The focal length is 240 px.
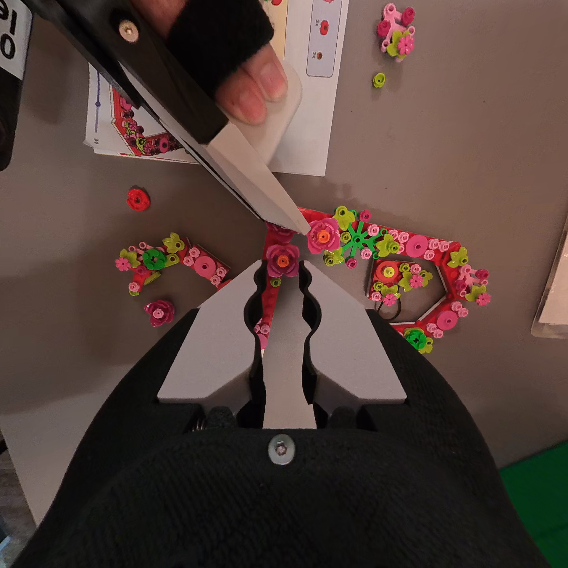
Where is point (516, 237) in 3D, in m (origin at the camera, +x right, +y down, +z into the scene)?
(0.177, -0.035, 0.181)

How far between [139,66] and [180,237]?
0.12m

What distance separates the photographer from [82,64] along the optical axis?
163 mm

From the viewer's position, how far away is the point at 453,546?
0.126ft

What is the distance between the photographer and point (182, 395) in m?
0.07

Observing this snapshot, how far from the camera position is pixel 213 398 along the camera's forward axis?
0.211ft

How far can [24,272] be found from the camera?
201mm

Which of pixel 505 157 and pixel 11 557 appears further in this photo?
pixel 11 557

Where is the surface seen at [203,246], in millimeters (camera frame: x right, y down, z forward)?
(-65, -30, 192)

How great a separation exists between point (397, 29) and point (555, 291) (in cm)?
22.0

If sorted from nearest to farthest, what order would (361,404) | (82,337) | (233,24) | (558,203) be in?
(361,404)
(233,24)
(558,203)
(82,337)

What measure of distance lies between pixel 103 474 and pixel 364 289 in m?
0.18

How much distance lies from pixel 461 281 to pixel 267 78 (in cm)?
17.7

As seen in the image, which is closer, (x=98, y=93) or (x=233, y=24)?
(x=233, y=24)

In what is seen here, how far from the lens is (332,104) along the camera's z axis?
0.538 ft

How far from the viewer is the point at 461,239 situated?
7.21 inches

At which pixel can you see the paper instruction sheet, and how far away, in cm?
(307,129), 16.8 cm

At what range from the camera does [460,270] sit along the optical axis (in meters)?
0.17
